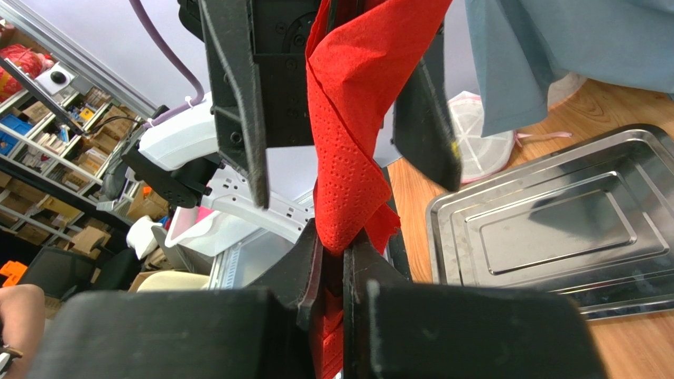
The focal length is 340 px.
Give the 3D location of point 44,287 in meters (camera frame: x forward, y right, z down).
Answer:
(3.040, -2.661, 0.890)

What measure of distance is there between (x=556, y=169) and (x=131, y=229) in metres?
3.833

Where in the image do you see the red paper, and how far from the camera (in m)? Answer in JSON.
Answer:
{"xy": [357, 118], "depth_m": 0.108}

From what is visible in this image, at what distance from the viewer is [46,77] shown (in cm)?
63.8

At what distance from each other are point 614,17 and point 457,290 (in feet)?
1.861

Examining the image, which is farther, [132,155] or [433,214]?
[433,214]

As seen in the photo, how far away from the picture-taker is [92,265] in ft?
11.451

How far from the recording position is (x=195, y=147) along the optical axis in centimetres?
40.2

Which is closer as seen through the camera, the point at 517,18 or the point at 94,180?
the point at 517,18

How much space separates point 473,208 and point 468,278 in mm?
126

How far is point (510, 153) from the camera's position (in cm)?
59.7

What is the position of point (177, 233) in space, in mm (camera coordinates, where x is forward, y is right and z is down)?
(1010, -477, 131)

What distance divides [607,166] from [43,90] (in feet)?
3.172

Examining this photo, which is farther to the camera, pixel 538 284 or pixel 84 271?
pixel 84 271

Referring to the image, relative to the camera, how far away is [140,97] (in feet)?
2.343

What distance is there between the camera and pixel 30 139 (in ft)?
11.925

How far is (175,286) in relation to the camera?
1433 millimetres

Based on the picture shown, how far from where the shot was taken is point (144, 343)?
0.031 m
